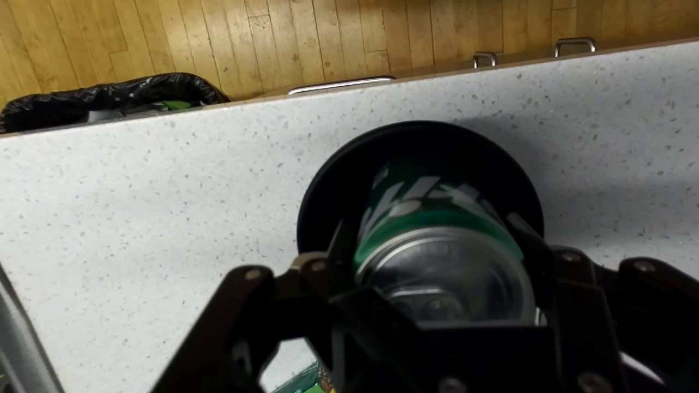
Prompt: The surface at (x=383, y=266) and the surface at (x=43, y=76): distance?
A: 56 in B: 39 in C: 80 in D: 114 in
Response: A

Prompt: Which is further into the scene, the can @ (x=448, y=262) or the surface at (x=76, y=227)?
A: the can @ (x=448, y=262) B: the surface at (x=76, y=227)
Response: B

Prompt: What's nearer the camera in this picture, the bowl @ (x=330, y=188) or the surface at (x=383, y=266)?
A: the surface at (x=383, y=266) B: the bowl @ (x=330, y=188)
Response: A

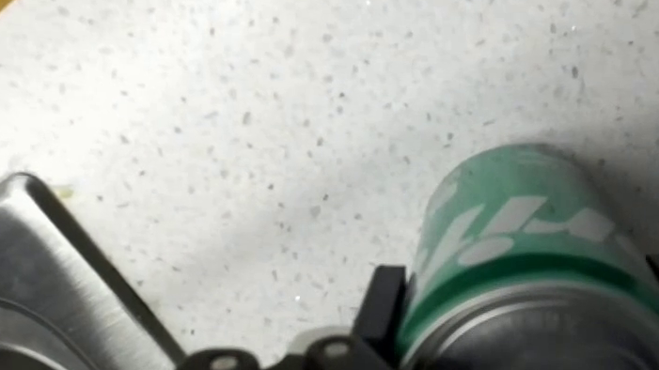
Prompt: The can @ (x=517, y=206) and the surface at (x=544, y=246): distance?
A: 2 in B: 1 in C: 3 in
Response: B

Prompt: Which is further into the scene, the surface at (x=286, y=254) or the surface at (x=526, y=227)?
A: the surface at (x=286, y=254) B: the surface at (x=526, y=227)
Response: A

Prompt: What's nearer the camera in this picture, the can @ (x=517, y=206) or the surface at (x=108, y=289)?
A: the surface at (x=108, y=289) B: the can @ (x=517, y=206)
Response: B

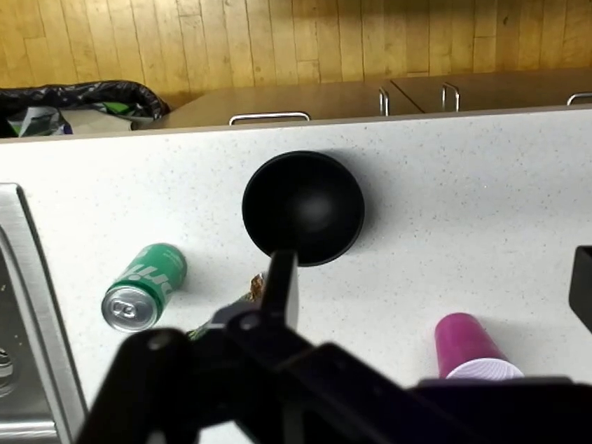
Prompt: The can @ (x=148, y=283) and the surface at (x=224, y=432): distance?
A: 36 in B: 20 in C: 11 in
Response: C

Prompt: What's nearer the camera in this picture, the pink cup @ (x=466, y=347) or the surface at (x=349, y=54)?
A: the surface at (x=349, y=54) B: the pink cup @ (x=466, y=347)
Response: B

